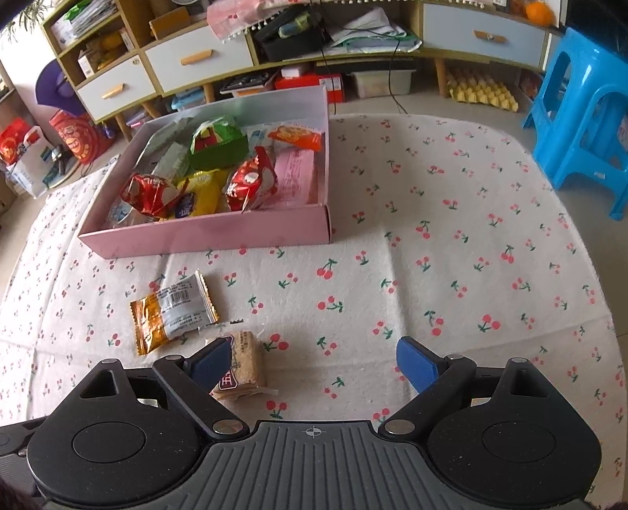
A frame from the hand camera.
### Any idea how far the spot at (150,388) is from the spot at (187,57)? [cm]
About 103.9 cm

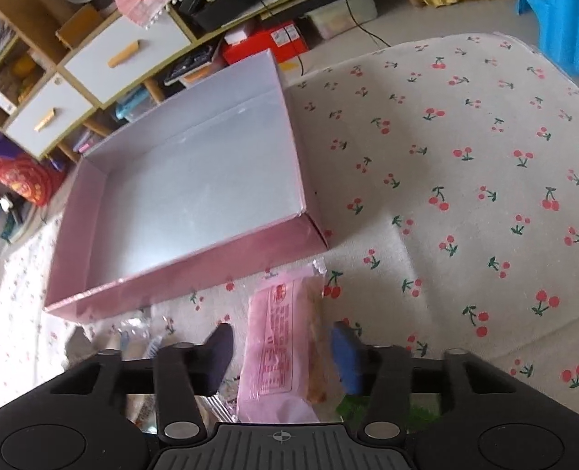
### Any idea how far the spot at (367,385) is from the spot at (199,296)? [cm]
About 17.2 cm

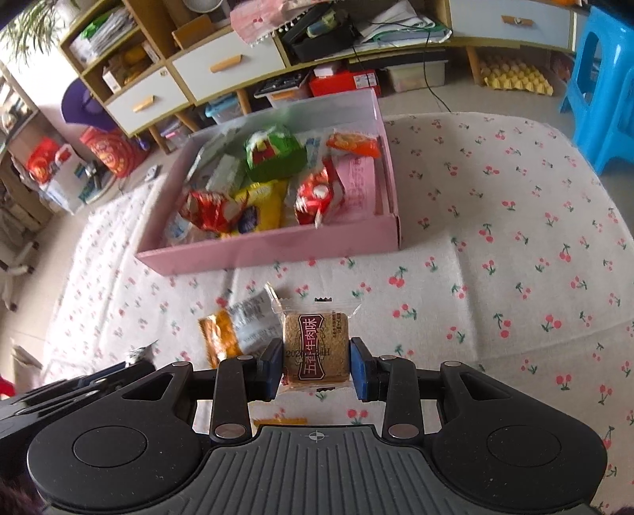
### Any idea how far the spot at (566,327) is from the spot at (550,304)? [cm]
About 2.3 cm

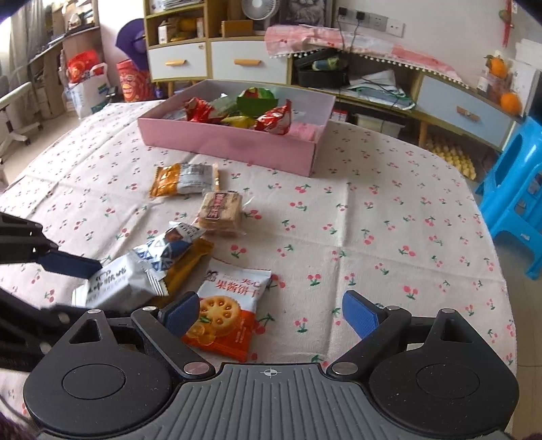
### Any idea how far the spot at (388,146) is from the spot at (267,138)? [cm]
About 20.9 cm

